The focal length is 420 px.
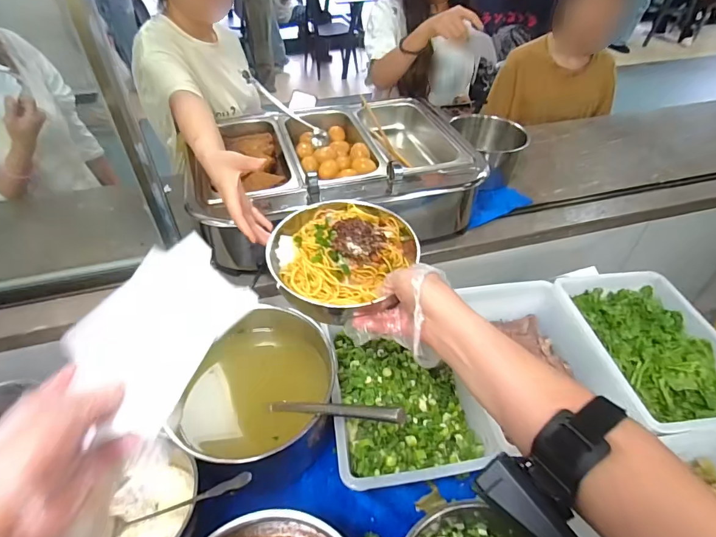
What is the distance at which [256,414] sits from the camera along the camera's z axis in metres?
0.571

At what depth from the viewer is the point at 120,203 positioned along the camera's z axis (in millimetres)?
1073

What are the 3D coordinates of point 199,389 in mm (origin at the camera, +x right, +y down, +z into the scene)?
(-216, 165, 567)

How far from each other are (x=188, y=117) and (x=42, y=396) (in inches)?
20.80

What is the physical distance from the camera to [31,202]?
1027 mm

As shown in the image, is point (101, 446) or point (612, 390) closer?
point (101, 446)

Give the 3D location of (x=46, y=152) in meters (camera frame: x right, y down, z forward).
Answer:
(-0.773, -0.287, 1.011)

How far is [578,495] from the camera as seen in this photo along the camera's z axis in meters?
0.272

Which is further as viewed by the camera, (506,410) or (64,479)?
(506,410)

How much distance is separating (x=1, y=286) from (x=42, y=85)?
0.561 meters

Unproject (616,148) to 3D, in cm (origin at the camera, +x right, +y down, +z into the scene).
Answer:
(66.5, -31.0, 109.0)

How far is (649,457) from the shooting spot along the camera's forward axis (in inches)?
10.17

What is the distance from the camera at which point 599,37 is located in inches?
47.94

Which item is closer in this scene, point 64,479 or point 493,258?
point 64,479

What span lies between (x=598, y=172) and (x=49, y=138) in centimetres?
139.8

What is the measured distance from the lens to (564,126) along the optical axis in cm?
126.0

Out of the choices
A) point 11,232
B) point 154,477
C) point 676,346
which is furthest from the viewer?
point 11,232

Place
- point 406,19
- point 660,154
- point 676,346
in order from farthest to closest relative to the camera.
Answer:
point 660,154
point 406,19
point 676,346

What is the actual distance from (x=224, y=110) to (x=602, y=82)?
1154 mm

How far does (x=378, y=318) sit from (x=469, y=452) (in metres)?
0.252

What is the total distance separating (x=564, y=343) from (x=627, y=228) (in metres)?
0.505

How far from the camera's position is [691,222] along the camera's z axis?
119.3 cm

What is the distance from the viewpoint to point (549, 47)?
1.293m
